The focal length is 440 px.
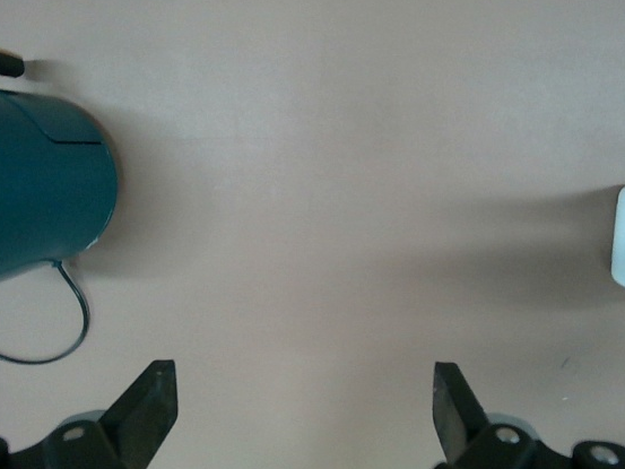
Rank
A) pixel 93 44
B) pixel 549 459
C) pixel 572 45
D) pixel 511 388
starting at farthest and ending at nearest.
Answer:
1. pixel 511 388
2. pixel 93 44
3. pixel 572 45
4. pixel 549 459

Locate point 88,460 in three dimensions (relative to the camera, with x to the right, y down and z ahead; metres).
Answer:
(-0.049, 0.050, 0.099)

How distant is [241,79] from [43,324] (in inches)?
18.29

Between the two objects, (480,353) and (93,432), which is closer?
(93,432)

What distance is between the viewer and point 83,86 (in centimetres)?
60.5

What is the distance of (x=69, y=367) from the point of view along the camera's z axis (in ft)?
2.224

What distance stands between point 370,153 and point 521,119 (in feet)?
0.685

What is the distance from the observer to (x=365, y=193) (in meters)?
0.604

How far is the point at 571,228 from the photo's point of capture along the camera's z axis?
23.30 inches

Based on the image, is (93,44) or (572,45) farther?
(93,44)

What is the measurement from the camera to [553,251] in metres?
0.599

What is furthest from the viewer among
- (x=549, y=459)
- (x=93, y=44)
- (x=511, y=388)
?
(x=511, y=388)

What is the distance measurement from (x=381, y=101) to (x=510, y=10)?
20.2cm

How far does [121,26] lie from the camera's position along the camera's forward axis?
1.929 feet

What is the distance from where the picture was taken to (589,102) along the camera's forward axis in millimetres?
563

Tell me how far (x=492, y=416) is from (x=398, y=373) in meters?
0.148

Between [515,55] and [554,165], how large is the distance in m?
0.156

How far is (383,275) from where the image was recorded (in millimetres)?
621

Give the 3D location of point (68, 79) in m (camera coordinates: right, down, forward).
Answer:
(-0.333, -0.212, 0.605)

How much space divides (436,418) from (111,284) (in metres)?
0.596

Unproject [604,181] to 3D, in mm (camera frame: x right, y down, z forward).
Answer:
(401, -73, 578)

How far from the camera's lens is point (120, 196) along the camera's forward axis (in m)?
0.628

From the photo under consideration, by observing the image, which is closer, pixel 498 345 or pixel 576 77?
pixel 576 77
